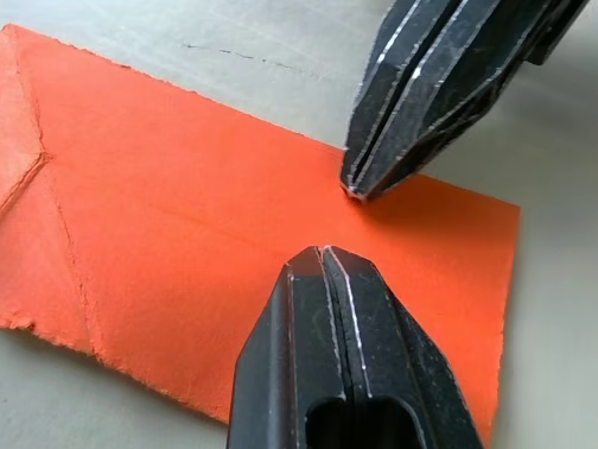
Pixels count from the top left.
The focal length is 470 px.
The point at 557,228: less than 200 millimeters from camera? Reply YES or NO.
YES.
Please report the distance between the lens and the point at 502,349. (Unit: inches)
About 4.0 inches.
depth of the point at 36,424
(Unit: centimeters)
About 8.3 centimeters.
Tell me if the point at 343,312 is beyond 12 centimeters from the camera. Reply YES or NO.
NO.
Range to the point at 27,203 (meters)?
About 0.098 meters.
